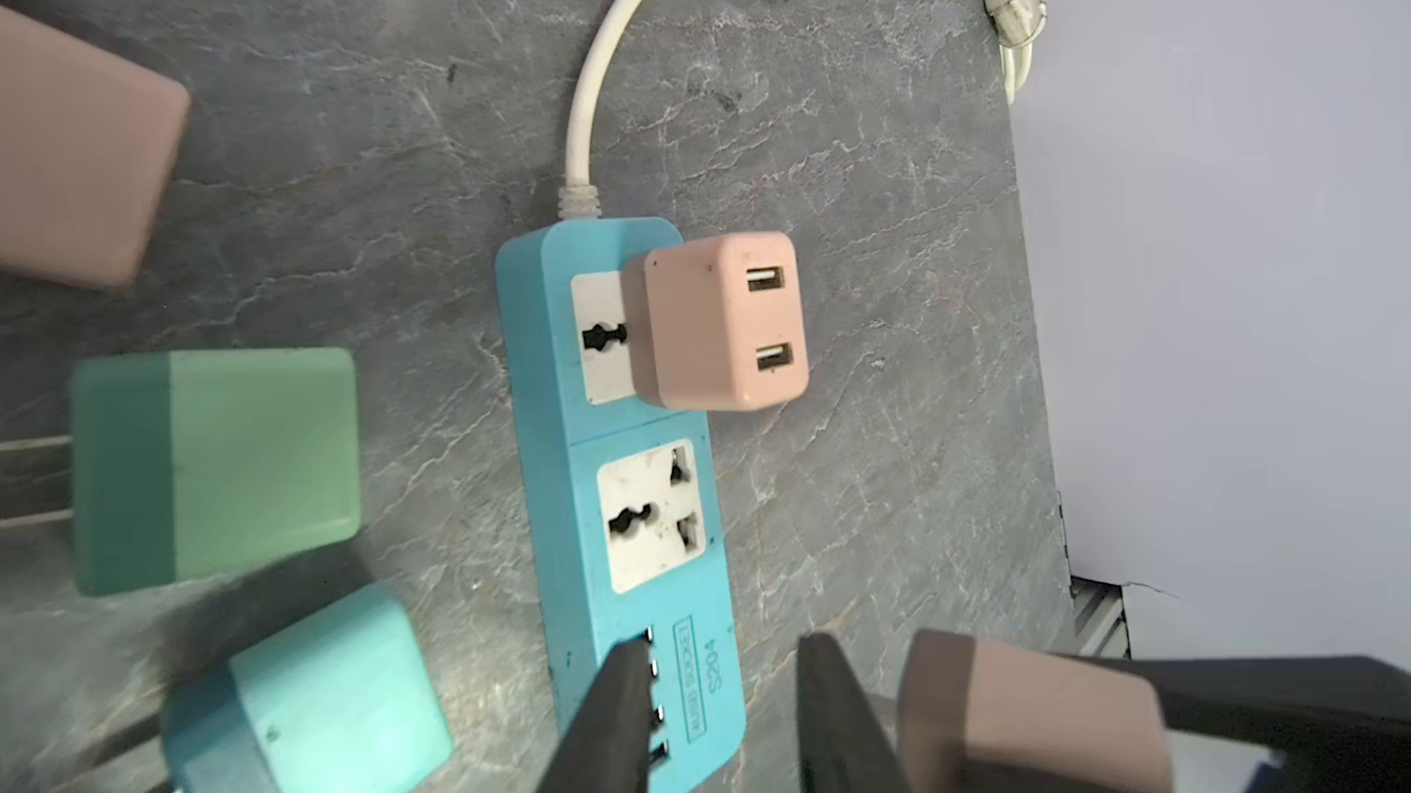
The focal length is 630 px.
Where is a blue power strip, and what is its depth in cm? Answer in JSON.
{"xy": [573, 434], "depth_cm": 16.8}
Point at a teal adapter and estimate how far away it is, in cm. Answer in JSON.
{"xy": [305, 733], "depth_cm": 12.8}
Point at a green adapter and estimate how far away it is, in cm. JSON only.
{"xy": [212, 438], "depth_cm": 12.2}
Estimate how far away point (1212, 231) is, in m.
0.406
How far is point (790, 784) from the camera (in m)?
0.253
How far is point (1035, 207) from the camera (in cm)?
46.9
